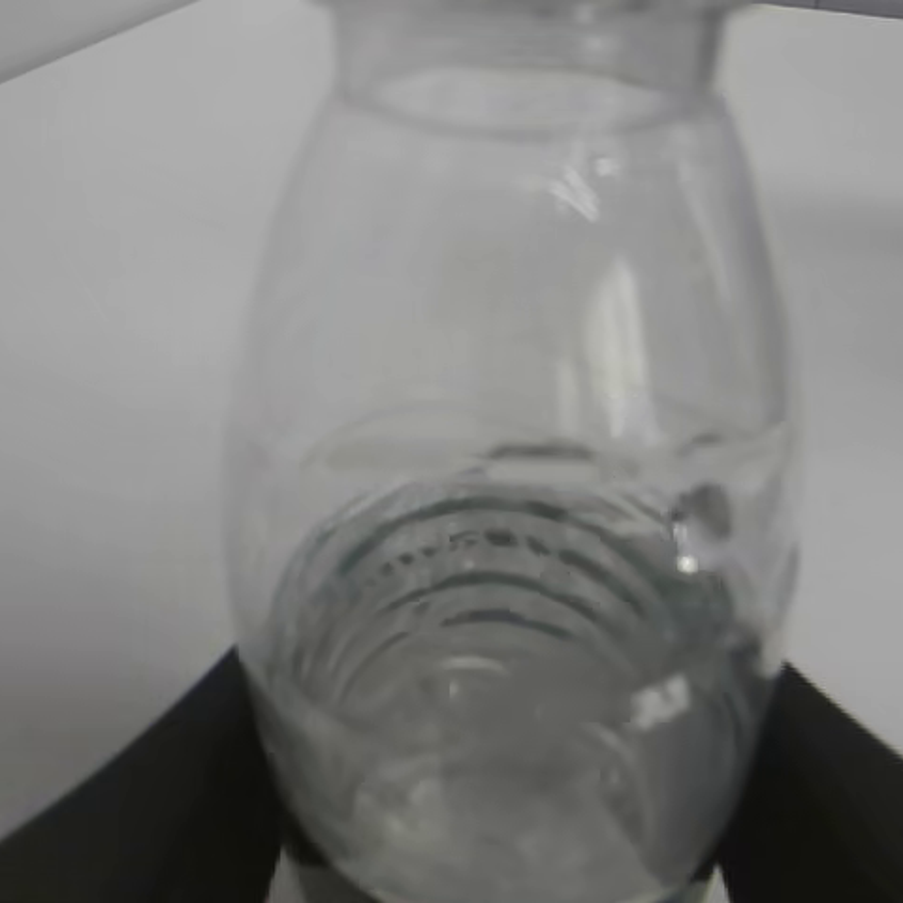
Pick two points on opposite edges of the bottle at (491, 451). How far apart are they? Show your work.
Real span: about 15.6 cm
Edge pixels: (226, 451), (792, 451)
Span in pixels = 792 - 226 = 566 px
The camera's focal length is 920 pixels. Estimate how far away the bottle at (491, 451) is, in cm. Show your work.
Distance = focal length * real span / span in pixels = 920 * 15.6 / 566 = 25.4 cm
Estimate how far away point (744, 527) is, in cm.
23.3
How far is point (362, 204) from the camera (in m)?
0.365
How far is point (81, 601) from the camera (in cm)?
21.0
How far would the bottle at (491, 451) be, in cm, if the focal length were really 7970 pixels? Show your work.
Distance = focal length * real span / span in pixels = 7970 * 15.6 / 566 = 219.7 cm
